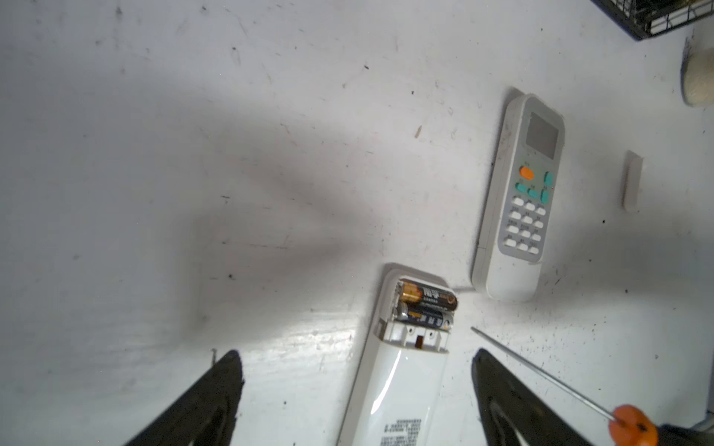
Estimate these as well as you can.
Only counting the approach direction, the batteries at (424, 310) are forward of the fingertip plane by 46 mm.
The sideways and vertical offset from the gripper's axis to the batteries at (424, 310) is 42 mm right and 24 mm down.
